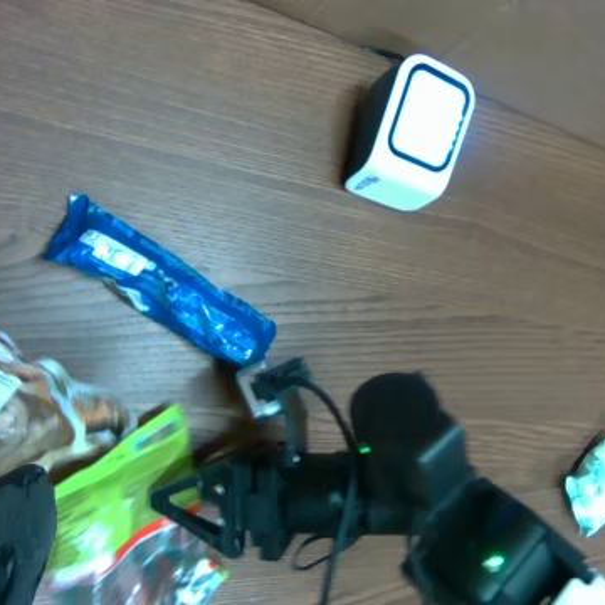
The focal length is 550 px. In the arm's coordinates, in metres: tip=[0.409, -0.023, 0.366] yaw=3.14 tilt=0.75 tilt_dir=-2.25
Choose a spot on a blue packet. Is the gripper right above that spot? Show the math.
Blue packet: pixel (98, 244)
Spot straight below the gripper: (88, 390)
Gap right in the image ~ 0.000 m
Gap up in the image ~ 0.106 m
Image right, in the arm's axes = (cos(yaw), sin(yaw)) = (cos(3.14), sin(3.14)) = (-1.000, 0.002)
Image up, in the arm's axes = (-sin(yaw), cos(yaw)) = (-0.002, -1.000)
Move = gap right * image right + gap up * image up = 0.000 * (-1.000, 0.002) + 0.106 * (-0.002, -1.000) = (0.000, -0.106) m
New position = tip + move = (0.409, -0.023) + (0.000, -0.106) = (0.409, -0.129) m
Distance to move = sqrt(0.000**2 + (-0.106)**2) = 0.106 m
Lined up (within 0.02 m)? 0.106 >= 0.02, so no
